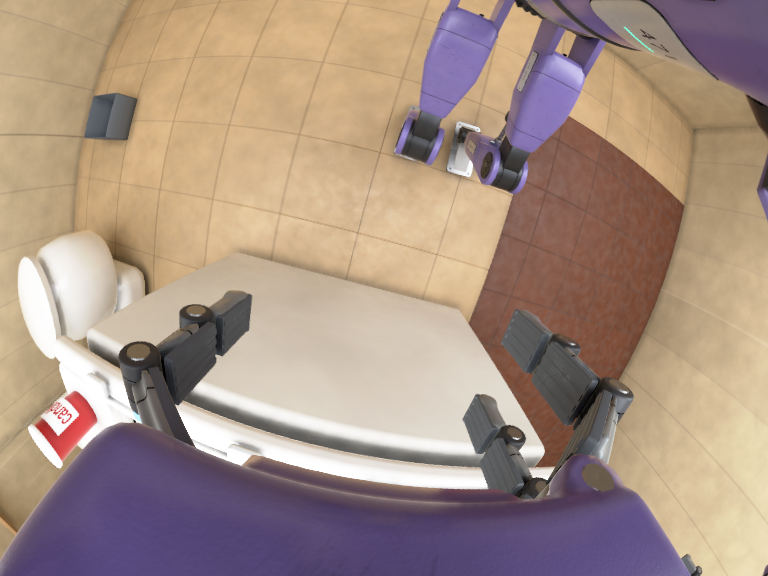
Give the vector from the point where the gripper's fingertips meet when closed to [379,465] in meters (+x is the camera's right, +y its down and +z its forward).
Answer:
(-0.001, 0.226, 0.224)

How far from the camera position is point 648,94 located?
2.836ft

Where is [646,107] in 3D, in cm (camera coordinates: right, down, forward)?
(139.2, -95.7, 89.2)

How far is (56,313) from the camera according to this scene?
0.57m

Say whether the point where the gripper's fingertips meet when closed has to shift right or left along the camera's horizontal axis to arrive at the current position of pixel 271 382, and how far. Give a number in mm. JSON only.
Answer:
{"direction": "left", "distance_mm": 193}

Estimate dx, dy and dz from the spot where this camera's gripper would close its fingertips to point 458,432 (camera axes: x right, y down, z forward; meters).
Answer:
(0.140, 0.233, 0.332)

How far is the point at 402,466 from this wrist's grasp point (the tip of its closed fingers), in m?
0.33

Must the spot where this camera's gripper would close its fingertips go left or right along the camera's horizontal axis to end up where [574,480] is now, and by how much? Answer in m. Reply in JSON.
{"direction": "right", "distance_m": 0.037}

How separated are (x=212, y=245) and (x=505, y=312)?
4.291 ft

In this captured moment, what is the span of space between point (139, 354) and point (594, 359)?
1.81 metres

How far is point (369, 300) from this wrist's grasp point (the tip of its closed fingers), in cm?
86.1

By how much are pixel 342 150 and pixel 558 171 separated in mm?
894

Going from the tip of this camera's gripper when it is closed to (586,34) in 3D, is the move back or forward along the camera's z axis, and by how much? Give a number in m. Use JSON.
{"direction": "forward", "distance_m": 0.067}

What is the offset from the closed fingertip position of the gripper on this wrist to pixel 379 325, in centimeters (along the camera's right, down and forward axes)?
(-0.8, 7.9, 68.9)

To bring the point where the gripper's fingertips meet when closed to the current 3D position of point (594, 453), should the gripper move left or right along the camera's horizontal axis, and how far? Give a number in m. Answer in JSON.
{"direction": "right", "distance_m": 0.054}

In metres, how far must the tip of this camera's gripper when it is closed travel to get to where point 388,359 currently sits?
0.54

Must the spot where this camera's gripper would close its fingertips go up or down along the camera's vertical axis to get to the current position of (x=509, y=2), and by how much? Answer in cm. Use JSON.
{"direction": "up", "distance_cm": 48.2}

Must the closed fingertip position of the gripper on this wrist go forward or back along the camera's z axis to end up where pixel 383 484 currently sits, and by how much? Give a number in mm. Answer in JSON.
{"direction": "back", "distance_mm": 107}

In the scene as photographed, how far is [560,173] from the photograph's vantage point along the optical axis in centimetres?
102.5

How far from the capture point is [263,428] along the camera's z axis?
1.367 feet
